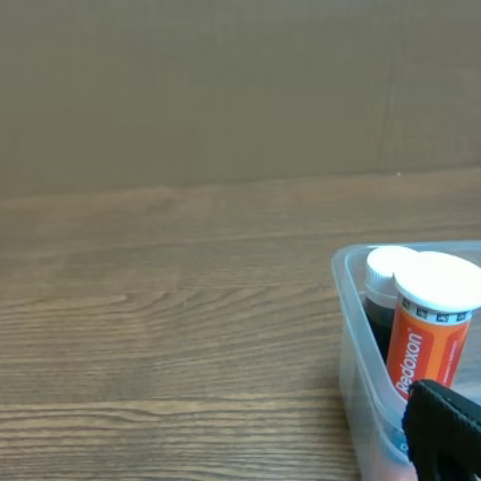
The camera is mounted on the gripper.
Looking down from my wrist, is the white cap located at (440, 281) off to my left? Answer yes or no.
no

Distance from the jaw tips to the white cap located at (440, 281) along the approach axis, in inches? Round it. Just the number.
3

